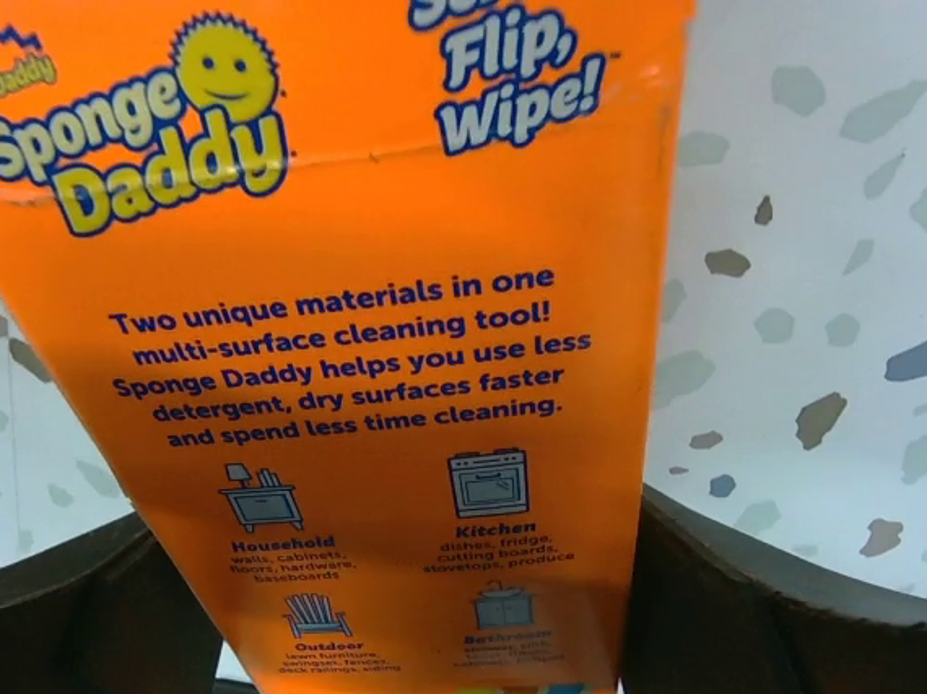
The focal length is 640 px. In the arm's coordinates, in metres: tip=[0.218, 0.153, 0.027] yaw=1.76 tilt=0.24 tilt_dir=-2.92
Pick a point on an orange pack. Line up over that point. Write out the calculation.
Orange pack: pixel (322, 252)
Going straight down, the gripper lands at: (415, 476)
Offset right in the image ≈ -0.008 m
Offset up in the image ≈ 0.077 m
Image right, in the arm's axes = (cos(yaw), sin(yaw)) = (cos(1.76), sin(1.76)) = (-0.188, 0.982)
Image up, in the arm's axes = (-sin(yaw), cos(yaw)) = (-0.982, -0.188)
Move = offset right · image right + offset up · image up = -0.008 · (-0.188, 0.982) + 0.077 · (-0.982, -0.188) = (-0.074, -0.022) m
New position = tip + move = (0.218, 0.153) + (-0.074, -0.022) = (0.144, 0.131) m
Distance to move = √((-0.074)² + (-0.022)²) = 0.077 m
Lined up before moving (within 0.02 m)? 0.077 ≥ 0.02, so no
